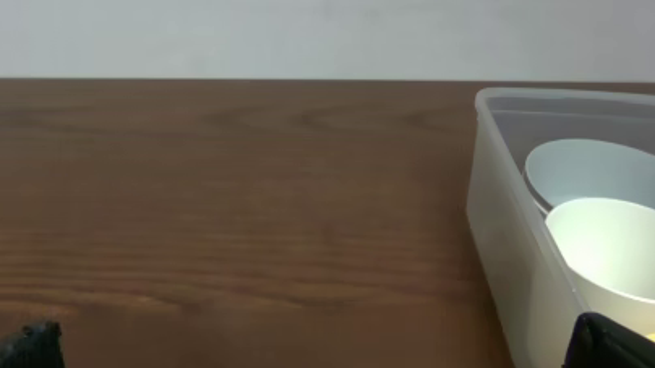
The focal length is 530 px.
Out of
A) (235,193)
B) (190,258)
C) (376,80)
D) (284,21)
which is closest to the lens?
(190,258)

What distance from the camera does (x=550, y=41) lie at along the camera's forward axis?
0.613m

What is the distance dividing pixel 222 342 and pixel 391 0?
0.415m

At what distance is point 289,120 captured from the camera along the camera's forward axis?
0.530 metres

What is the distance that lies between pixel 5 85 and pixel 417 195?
0.458 metres

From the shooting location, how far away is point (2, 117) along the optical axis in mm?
495

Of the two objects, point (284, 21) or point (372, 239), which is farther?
point (284, 21)

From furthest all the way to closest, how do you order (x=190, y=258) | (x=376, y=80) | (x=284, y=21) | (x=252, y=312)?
(x=376, y=80), (x=284, y=21), (x=190, y=258), (x=252, y=312)

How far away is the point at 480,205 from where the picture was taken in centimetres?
36.7

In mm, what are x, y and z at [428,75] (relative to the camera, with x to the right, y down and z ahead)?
(119, -129, 621)

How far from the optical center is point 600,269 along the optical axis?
0.972 ft

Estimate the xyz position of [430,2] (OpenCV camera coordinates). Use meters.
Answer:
(0.113, -0.200, 0.574)

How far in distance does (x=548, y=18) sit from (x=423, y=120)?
0.659ft

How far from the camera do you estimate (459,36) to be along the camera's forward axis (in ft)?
1.962

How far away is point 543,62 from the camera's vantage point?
24.66 inches

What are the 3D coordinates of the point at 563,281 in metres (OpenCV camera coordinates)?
(0.102, 0.042, 0.233)

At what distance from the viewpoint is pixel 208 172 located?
44.3 cm

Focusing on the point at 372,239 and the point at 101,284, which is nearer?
the point at 101,284

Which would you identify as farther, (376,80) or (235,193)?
(376,80)

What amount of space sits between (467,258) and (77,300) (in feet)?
0.847

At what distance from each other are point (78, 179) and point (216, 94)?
0.189 metres

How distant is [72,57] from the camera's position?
56.8cm

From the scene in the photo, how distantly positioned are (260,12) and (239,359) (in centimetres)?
39.1
